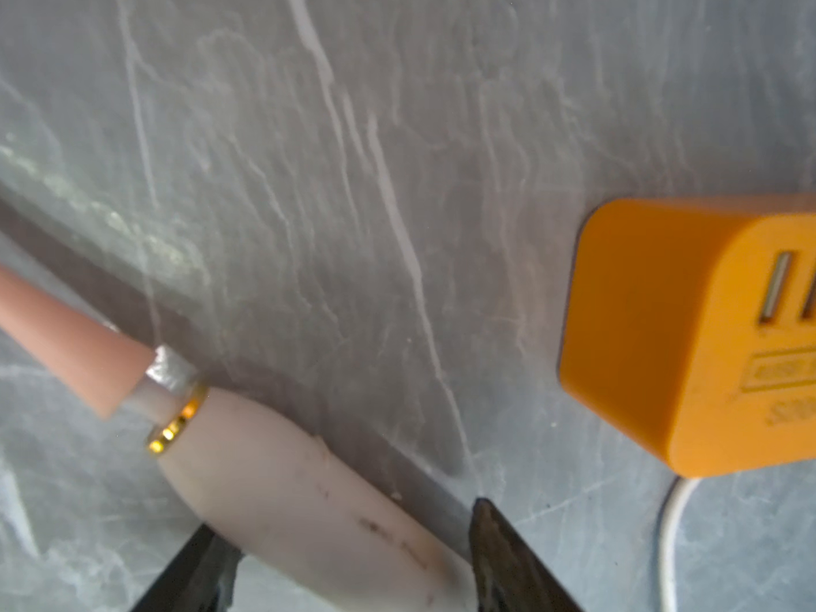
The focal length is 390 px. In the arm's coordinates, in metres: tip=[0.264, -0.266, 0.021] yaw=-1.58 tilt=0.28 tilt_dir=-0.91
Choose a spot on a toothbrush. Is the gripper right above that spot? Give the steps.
Toothbrush: pixel (282, 483)
Going straight down, the gripper lands at: (357, 520)
Gap right in the image ≈ -0.017 m
Gap up in the image ≈ 0.026 m
Image right, in the arm's axes = (cos(yaw), sin(yaw)) = (cos(-1.58), sin(-1.58)) = (-0.009, -1.000)
Image up, in the arm's axes = (-sin(yaw), cos(yaw)) = (1.000, -0.009)
Move = gap right × image right + gap up × image up = -0.017 × (-0.009, -1.000) + 0.026 × (1.000, -0.009) = (0.026, 0.017) m
New position = tip + move = (0.264, -0.266) + (0.026, 0.017) = (0.290, -0.249) m
Distance to move = √(0.026² + 0.017²) = 0.031 m
Lined up (within 0.02 m)? 0.031 ≥ 0.02, so no
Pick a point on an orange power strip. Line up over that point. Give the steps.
Orange power strip: pixel (714, 345)
Going straight down, the gripper lands at: (357, 520)
Gap right in the image ≈ 0.060 m
Gap up in the image ≈ 0.049 m
Image right, in the arm's axes = (cos(yaw), sin(yaw)) = (cos(-1.58), sin(-1.58)) = (-0.009, -1.000)
Image up, in the arm's axes = (-sin(yaw), cos(yaw)) = (1.000, -0.009)
Move = gap right × image right + gap up × image up = 0.060 × (-0.009, -1.000) + 0.049 × (1.000, -0.009) = (0.048, -0.060) m
New position = tip + move = (0.264, -0.266) + (0.048, -0.060) = (0.312, -0.326) m
Distance to move = √(0.048² + (-0.060)²) = 0.077 m
Lined up to begin with (within 0.02 m)? 0.077 ≥ 0.02, so no
